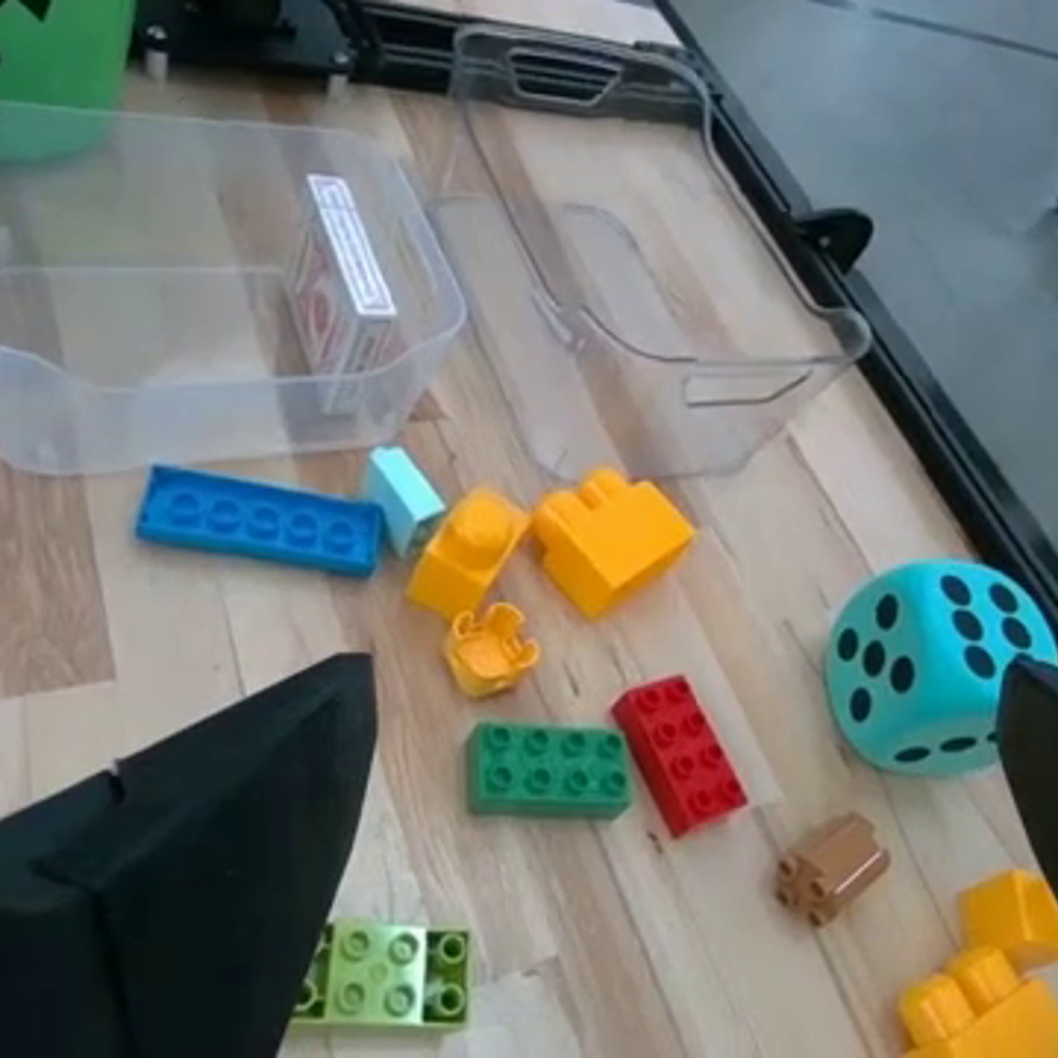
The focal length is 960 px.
Prompt: How wide is one of the bricks, so I know how far to open the claw in m?
Response: 0.036

Prompt: What's the real length of one of the bricks, longest dimension in m?
Response: 0.065

